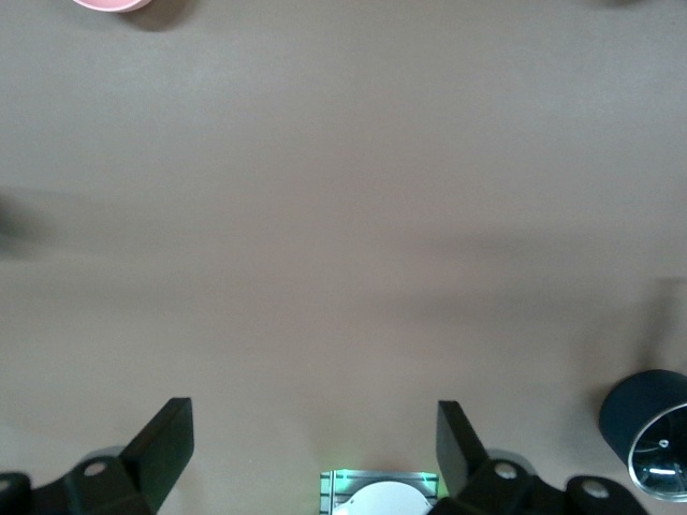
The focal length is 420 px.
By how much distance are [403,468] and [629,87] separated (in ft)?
2.104

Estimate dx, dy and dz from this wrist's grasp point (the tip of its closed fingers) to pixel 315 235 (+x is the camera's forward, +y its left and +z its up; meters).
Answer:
(0.403, 0.032, 0.092)

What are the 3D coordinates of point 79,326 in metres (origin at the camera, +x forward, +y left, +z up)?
(0.608, 0.393, -0.100)

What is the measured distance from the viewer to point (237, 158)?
1.759 feet

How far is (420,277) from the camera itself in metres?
0.585

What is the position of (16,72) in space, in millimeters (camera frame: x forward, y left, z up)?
(506, 404, 229)

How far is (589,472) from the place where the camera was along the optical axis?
68.8 centimetres

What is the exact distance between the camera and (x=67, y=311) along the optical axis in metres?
0.600

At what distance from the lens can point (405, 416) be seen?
65.4 cm

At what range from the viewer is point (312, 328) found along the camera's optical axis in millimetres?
609

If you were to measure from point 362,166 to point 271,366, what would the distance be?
0.325 meters

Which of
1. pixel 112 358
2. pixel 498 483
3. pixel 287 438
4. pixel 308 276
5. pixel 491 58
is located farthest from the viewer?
pixel 287 438

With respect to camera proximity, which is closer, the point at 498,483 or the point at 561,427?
the point at 498,483

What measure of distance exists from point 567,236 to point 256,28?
19.07 inches

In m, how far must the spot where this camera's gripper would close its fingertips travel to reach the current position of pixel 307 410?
0.521

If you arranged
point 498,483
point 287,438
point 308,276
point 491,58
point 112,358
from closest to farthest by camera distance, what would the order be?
point 498,483 → point 491,58 → point 308,276 → point 112,358 → point 287,438

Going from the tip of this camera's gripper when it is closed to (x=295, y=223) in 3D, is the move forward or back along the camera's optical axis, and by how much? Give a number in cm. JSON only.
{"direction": "forward", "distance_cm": 39.8}

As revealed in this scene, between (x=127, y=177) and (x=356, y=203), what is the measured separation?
30.5cm

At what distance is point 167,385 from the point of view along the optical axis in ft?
2.093

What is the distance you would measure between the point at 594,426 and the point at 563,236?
12.98 inches

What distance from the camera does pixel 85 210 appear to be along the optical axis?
1.826 feet

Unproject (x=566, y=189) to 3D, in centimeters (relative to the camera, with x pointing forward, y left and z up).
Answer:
(54.8, -29.2, 9.3)

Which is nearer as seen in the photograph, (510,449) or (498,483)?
(498,483)

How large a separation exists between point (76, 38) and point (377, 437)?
68.9cm

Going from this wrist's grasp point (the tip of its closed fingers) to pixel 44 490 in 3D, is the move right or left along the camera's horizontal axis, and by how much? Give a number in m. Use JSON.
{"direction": "left", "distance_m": 0.066}

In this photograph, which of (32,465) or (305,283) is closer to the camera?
(305,283)

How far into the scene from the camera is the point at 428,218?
560 mm
